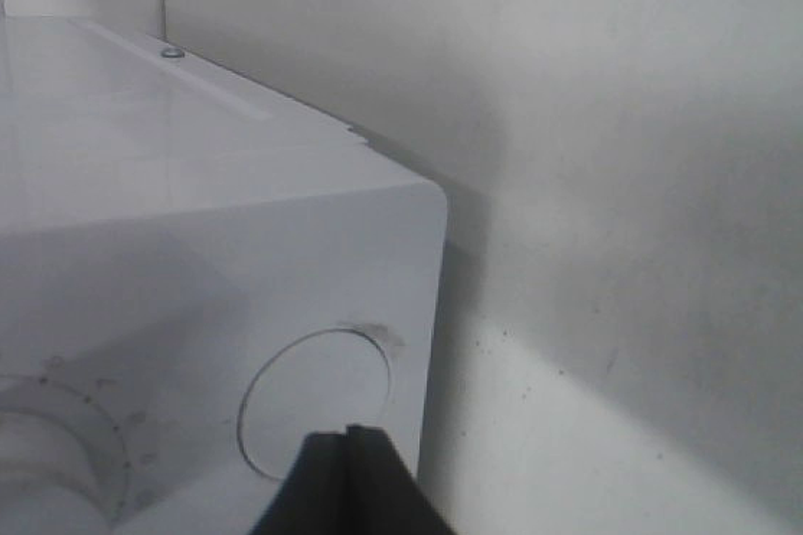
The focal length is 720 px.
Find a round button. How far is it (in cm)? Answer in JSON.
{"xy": [313, 404], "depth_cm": 14.3}
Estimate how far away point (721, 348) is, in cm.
11.4
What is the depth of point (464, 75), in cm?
15.9
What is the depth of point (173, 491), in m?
0.135
